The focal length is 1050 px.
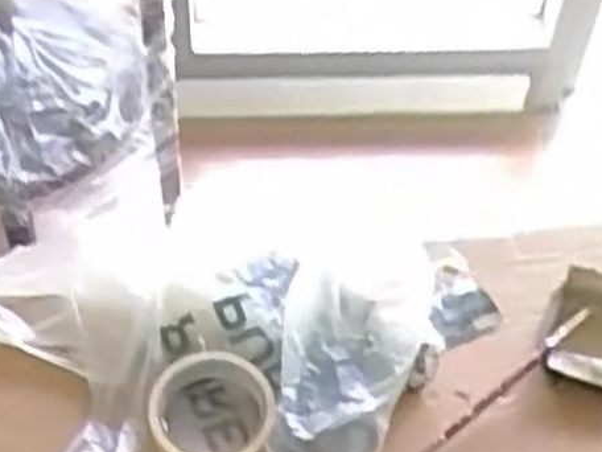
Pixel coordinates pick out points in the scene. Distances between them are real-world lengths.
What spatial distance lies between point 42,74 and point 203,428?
3.090 ft

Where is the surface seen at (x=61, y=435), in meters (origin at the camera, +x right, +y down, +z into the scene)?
(-0.184, 0.161, 0.785)

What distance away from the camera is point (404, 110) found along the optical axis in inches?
87.20

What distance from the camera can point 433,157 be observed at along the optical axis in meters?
2.352

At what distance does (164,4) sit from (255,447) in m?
0.904

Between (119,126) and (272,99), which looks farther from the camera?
(272,99)

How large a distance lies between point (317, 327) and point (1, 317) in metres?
0.257

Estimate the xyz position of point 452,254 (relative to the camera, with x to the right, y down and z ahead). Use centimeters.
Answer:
(12.2, 2.4, 86.6)

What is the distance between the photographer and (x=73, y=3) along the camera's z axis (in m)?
1.527

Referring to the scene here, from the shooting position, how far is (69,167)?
1.409m

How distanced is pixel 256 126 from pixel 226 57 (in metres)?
0.207

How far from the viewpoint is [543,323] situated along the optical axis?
34.01 inches

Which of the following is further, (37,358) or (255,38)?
(255,38)

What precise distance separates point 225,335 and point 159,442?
115mm

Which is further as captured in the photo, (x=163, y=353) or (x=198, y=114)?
(x=198, y=114)

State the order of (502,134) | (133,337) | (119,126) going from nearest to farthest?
(133,337) → (119,126) → (502,134)

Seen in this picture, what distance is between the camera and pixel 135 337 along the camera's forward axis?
2.626 feet

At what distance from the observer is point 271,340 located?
832 millimetres

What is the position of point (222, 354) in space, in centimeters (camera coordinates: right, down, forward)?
(-6.1, 9.9, 80.2)

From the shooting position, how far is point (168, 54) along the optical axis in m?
1.659

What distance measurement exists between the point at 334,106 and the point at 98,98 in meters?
0.793

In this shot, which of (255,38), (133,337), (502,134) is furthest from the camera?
(502,134)

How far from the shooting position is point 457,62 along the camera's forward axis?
215.6 cm
